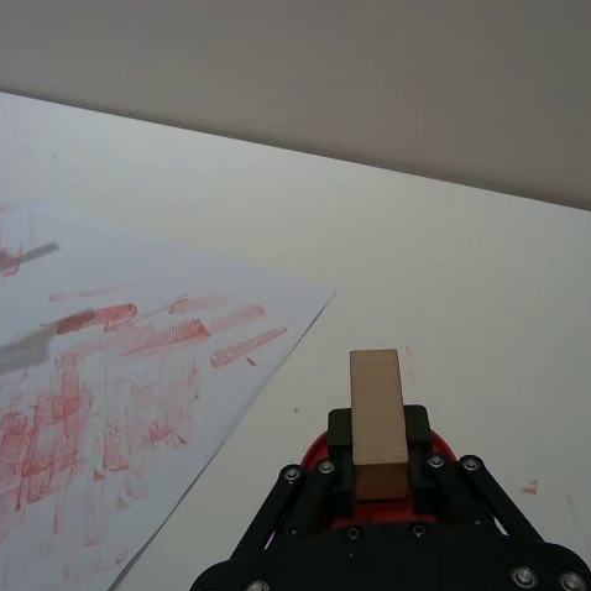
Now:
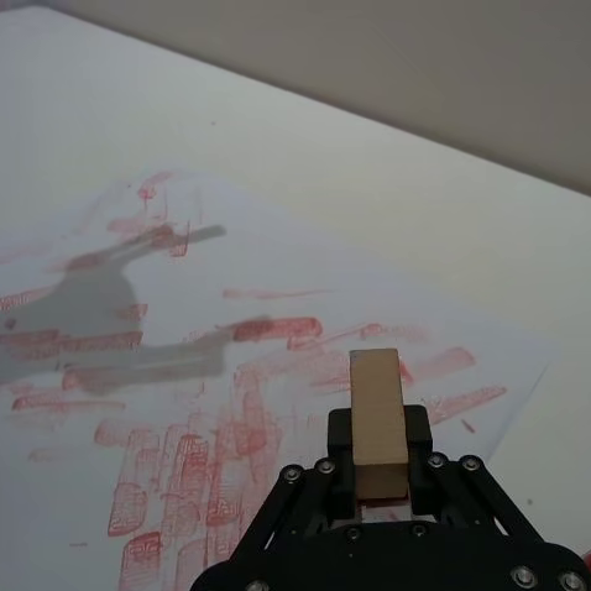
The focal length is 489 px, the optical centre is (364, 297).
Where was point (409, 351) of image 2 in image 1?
[210, 314]
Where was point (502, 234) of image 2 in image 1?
[304, 207]
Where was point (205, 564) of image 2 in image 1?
[18, 503]
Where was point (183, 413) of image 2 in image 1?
[6, 398]
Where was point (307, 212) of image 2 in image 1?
[133, 218]
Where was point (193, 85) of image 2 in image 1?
[32, 123]
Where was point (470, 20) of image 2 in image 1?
[249, 30]
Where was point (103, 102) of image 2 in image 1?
out of view
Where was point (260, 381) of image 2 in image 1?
[77, 361]
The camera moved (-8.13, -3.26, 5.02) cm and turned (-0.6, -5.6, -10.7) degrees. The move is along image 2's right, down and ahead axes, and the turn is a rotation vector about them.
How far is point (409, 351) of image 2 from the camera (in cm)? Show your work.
In image 1: (210, 314)
Lens distortion: small
Without the rotation = (210, 314) rotated by (0.6, 5.6, 10.7) degrees = (261, 285)
Shift in x = 261 - 409 = -148 px
Pixels from centre = 261 - 364 = -103 px
Depth = (focal length * move right - pixels from centre * move ahead) / shift = (489 * (-8.13) - (-103) * 5.02) / (-148) = (-3975.57 - (-517.06)) / (-148) = -3458.51 / (-148) = 23.4 cm
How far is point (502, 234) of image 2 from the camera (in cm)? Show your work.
In image 1: (304, 207)
Lens distortion: small
Without the rotation = (304, 207) rotated by (0.6, 5.6, 10.7) degrees = (370, 197)
Shift in x = 370 - 502 = -132 px
Pixels from centre = 370 - 364 = 6 px
Depth = (focal length * move right - pixels from centre * move ahead) / shift = (489 * (-8.13) - 6 * 5.02) / (-132) = (-3975.57 - 30.12) / (-132) = -4005.69 / (-132) = 30.3 cm
